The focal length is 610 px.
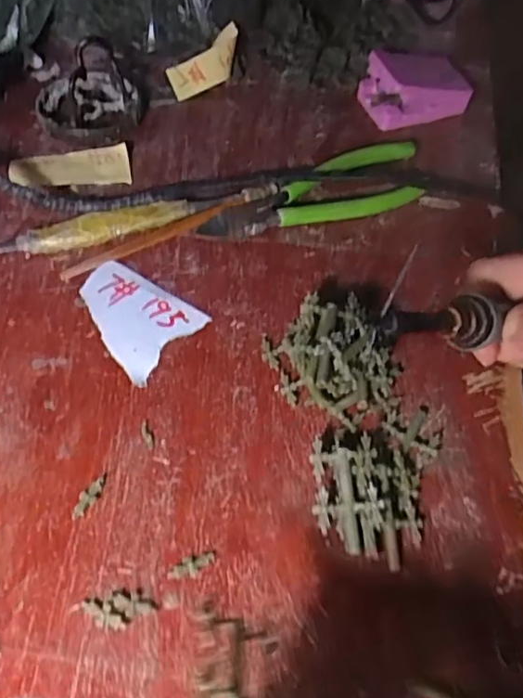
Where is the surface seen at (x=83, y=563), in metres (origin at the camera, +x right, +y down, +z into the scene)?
(-0.075, 0.091, 0.255)

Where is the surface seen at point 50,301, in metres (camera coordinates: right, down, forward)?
(-0.116, -0.026, 0.336)

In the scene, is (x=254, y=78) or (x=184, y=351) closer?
(x=184, y=351)

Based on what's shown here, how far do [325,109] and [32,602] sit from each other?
0.373 metres

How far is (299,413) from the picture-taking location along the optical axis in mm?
304

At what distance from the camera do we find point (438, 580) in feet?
0.875

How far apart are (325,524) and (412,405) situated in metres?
0.083

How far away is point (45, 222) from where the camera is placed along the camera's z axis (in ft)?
1.195

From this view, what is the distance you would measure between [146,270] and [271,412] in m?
0.116

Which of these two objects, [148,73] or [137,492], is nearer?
[137,492]

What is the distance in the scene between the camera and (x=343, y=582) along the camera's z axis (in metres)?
0.262

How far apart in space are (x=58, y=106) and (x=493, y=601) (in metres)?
0.416

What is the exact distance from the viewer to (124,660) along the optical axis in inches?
9.30

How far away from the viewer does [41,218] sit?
1.205ft

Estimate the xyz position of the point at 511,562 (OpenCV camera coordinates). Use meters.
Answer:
(0.110, 0.094, 0.268)

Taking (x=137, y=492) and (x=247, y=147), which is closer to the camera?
(x=137, y=492)

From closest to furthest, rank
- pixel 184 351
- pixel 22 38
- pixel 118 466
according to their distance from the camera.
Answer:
1. pixel 118 466
2. pixel 184 351
3. pixel 22 38

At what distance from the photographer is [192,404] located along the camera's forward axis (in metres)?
0.303

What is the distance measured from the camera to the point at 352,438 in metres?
0.295

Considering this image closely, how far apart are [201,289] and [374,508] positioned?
15.7cm

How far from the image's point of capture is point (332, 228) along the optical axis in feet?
1.248

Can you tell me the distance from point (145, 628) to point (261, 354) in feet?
0.475

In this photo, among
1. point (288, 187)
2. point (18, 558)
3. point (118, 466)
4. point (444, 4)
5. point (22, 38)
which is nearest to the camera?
point (18, 558)
